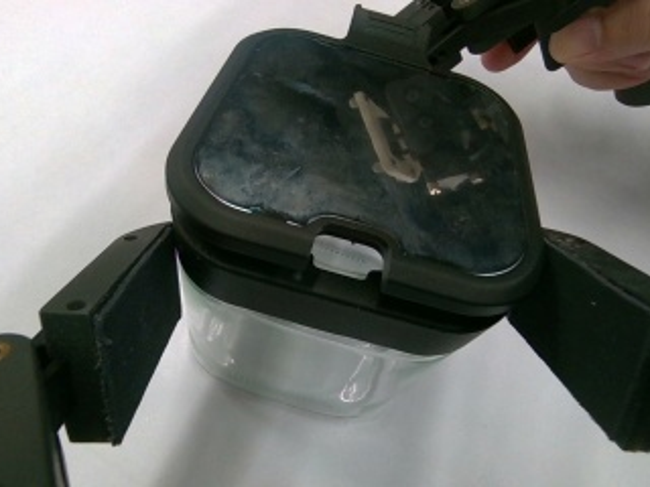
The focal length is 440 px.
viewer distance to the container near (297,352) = 12.0cm
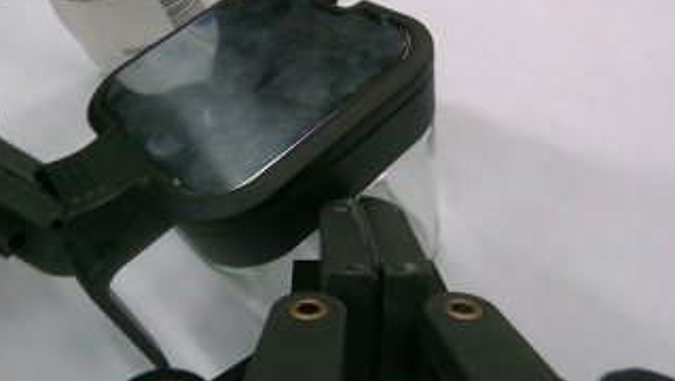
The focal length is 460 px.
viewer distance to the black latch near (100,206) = 11.2cm
